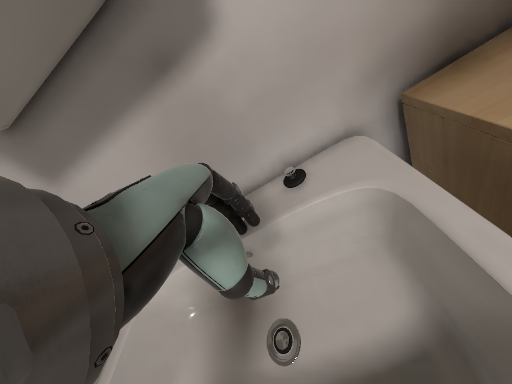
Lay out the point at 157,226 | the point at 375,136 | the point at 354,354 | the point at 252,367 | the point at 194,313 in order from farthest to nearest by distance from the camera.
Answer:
1. the point at 194,313
2. the point at 375,136
3. the point at 252,367
4. the point at 354,354
5. the point at 157,226

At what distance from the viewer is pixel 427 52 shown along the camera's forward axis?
0.305m

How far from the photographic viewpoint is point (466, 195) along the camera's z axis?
0.313 metres

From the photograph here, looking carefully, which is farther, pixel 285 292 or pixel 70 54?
pixel 285 292

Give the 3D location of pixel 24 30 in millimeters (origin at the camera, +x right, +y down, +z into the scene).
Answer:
(-233, -163, 192)

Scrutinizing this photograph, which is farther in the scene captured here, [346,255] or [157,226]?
[346,255]

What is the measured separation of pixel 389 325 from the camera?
0.267 m

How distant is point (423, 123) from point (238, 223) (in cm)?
35.0

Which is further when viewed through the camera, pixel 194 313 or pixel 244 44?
pixel 194 313

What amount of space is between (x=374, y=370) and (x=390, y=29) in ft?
1.573

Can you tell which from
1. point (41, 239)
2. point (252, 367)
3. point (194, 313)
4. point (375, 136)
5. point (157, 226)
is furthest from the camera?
point (194, 313)

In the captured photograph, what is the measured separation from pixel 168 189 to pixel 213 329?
460 millimetres

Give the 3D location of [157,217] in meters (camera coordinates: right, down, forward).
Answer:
(-0.035, 0.009, 0.068)

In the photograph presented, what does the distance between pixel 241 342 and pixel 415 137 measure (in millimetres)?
514

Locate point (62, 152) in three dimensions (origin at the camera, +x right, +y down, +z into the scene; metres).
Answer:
(-0.366, -0.075, 0.360)

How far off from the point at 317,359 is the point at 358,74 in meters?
0.459

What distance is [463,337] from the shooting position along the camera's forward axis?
0.693 feet

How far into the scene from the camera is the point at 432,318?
0.241m

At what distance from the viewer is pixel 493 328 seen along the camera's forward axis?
176 mm

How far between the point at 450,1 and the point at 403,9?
0.066 m

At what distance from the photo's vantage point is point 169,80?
30.2 centimetres

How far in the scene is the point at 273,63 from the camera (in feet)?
0.980

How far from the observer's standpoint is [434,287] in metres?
0.240
